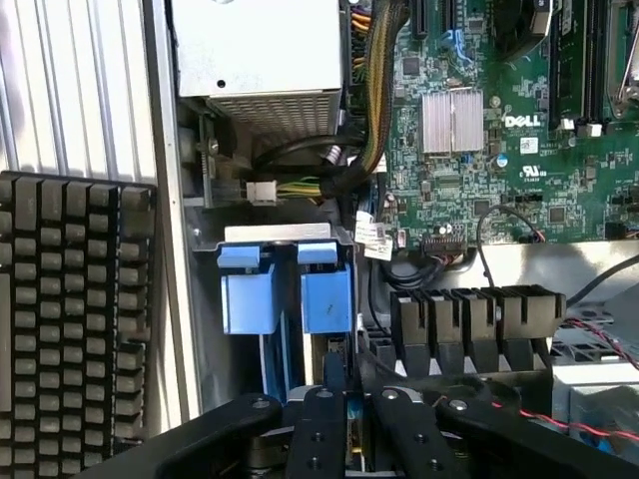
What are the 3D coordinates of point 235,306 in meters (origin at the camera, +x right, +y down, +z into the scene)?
(-0.036, 0.027, 0.170)

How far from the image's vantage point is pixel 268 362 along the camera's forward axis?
0.662 feet

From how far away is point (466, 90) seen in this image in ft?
0.941

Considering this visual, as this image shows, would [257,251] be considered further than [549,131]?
No

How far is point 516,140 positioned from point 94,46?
34.0 cm

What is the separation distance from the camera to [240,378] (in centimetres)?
24.0

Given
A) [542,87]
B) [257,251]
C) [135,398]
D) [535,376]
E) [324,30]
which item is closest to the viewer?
[324,30]

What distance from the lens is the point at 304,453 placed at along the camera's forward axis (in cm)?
7.7

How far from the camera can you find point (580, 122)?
0.277 m

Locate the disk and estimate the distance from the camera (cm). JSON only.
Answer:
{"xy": [326, 305], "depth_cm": 17.0}

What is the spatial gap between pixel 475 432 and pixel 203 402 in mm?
119

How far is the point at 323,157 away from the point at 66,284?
0.220 m

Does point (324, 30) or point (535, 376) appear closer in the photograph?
point (324, 30)

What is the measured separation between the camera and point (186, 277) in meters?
0.157

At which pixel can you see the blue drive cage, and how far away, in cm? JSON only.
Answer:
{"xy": [286, 300], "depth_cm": 20.5}

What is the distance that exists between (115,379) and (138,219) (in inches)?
5.16

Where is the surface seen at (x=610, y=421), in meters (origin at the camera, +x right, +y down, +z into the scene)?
(0.144, 0.088, 0.192)

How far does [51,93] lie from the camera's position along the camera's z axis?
1.038 feet

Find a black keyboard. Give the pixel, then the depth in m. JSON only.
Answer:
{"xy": [70, 329], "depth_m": 0.303}

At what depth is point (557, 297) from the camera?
23.5 centimetres
